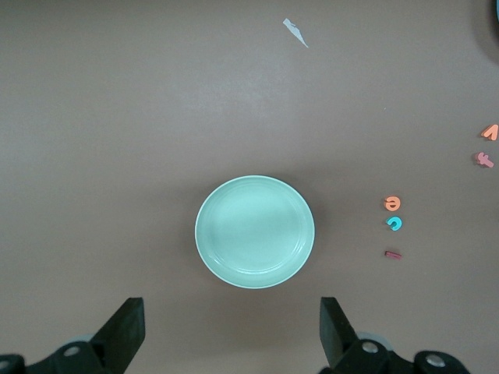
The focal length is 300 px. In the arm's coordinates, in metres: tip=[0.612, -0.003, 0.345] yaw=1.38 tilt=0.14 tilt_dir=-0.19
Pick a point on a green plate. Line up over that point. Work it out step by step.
Green plate: at (255, 230)
Going straight down, the gripper lands at: (245, 182)
Gap right in the image ≈ 0.016 m
Gap up in the image ≈ -0.086 m
Image right, in the arm's axes = (cos(yaw), sin(yaw)) = (cos(1.38), sin(1.38)) = (0.190, 0.982)
Image up, in the arm's axes = (-sin(yaw), cos(yaw)) = (-0.982, 0.190)
Move = gap right * image right + gap up * image up = 0.016 * (0.190, 0.982) + (-0.086) * (-0.982, 0.190) = (0.087, -0.001) m
New position = tip + move = (0.612, -0.003) + (0.087, -0.001) = (0.699, -0.004) m
Distance to move = sqrt(0.087^2 + (-0.001)^2) = 0.087 m
Lined up already (within 0.02 m)? 0.087 >= 0.02, so no
